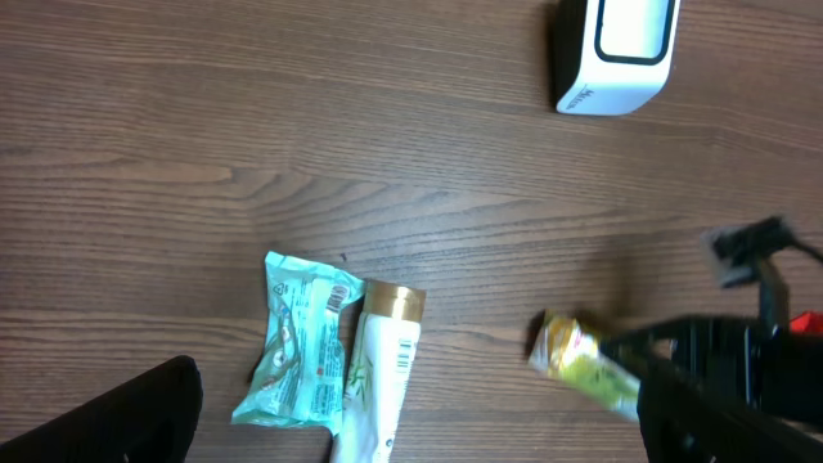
Measured only along the gripper's pointing direction, how far away from the fingertips is the teal packet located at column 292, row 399?
Answer: 14.8 cm
What is the up/down distance the TCP must travel in the tool frame to align with the teal packet?
Answer: 17.1 cm down
